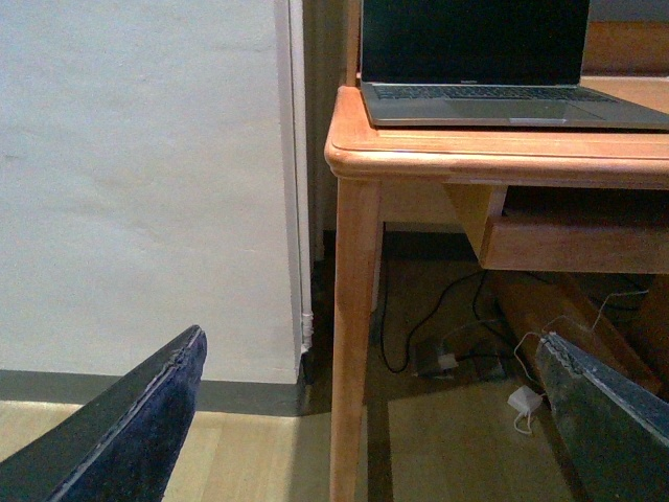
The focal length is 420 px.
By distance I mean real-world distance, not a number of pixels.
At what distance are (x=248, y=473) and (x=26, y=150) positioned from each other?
0.722 metres

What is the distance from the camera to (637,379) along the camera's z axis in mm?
957

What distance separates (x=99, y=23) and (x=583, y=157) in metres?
0.618

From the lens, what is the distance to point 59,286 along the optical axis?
79.7cm

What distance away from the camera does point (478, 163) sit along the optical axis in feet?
1.095

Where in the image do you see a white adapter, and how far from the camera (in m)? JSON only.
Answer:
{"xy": [523, 400], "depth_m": 0.995}

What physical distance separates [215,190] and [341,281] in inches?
14.28

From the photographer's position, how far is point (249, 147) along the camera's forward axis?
65.8cm

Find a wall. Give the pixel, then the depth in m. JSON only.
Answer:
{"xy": [147, 177], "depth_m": 0.679}

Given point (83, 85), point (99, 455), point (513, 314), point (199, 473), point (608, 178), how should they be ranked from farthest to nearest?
point (513, 314)
point (199, 473)
point (83, 85)
point (608, 178)
point (99, 455)

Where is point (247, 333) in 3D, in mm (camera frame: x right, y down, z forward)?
(-179, 157, 859)

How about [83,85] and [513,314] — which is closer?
[83,85]

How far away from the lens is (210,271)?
0.777 metres

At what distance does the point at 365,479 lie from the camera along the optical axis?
2.799 feet

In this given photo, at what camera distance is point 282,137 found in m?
0.655

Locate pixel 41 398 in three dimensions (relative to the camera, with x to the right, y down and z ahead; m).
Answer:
(-0.693, 0.336, 0.977)

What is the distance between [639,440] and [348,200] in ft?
1.034

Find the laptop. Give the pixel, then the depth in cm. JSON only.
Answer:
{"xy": [502, 95], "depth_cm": 50.0}

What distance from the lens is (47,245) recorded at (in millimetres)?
750

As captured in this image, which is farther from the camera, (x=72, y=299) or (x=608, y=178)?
(x=72, y=299)
